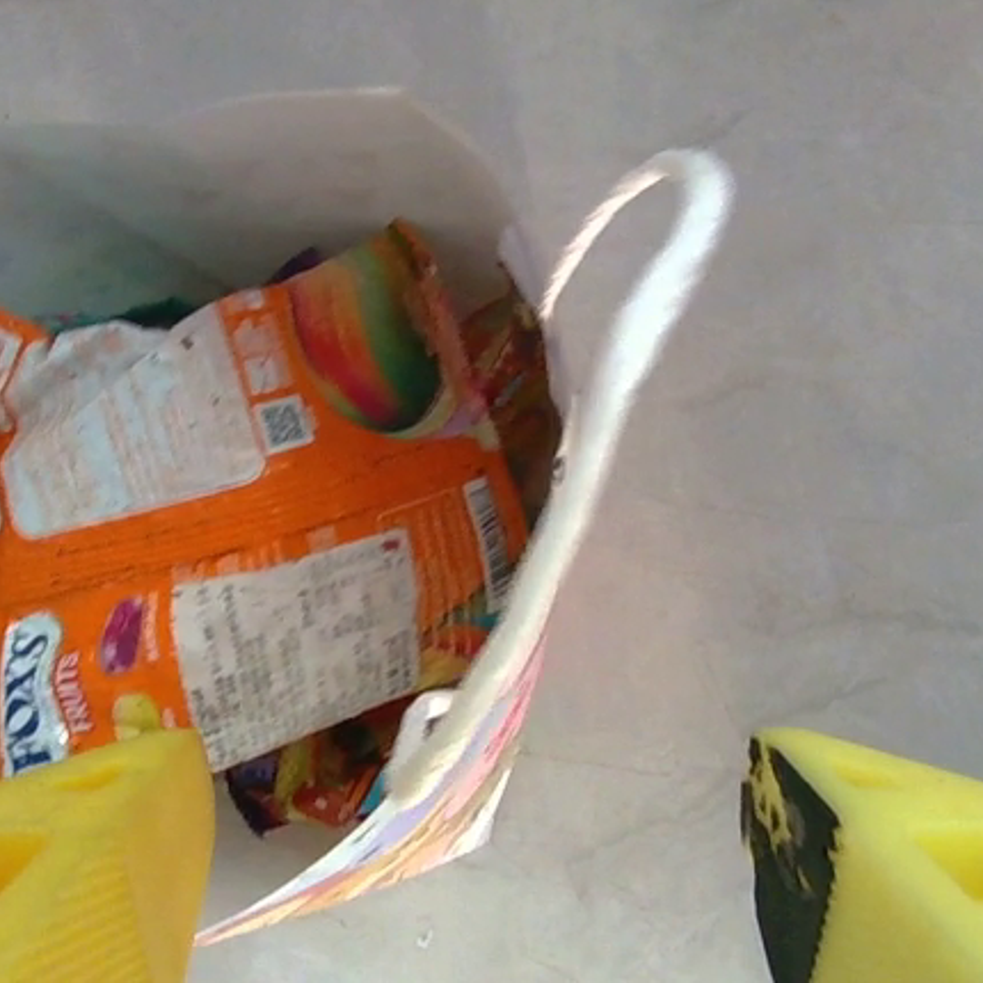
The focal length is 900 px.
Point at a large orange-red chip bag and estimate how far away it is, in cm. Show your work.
Pixel: (238, 524)
Edge pixels: (171, 330), (255, 756)
Apparent size = √((255 - 171)² + (756 - 330)²) = 434 px
Actual size ≈ 10.4 cm
Distance from the camera = focal length · actual size / apparent size = 900 · 10.4 / 434 = 21.6 cm
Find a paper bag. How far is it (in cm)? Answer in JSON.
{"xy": [30, 218], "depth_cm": 25.3}
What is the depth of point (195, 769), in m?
0.089
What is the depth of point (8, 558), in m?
0.213
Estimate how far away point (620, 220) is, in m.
0.457
